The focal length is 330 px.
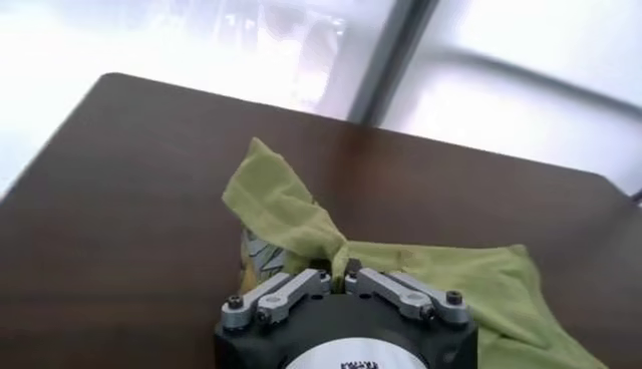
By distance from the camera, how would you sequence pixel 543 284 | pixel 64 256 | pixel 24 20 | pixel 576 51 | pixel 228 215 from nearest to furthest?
pixel 64 256 → pixel 228 215 → pixel 543 284 → pixel 24 20 → pixel 576 51

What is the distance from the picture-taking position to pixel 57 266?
304mm

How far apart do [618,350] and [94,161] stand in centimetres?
72.0

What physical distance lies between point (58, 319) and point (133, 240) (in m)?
0.09

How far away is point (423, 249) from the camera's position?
0.45 metres

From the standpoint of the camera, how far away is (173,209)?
1.266 ft

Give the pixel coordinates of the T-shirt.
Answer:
(280,207)

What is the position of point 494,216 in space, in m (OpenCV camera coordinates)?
(0.299, 0.053, 0.573)

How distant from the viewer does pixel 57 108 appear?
70.8 centimetres

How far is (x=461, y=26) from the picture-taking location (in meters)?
0.74

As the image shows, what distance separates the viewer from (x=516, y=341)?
14.02 inches

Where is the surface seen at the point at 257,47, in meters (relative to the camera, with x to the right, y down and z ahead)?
(-0.138, -0.293, 0.699)

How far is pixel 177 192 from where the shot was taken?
406 millimetres

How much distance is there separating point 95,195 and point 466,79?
816 millimetres

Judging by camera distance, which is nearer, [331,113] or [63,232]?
[63,232]

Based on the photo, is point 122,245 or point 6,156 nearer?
point 122,245

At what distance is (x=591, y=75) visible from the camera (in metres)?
0.86

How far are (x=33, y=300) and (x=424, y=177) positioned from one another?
1.788 ft
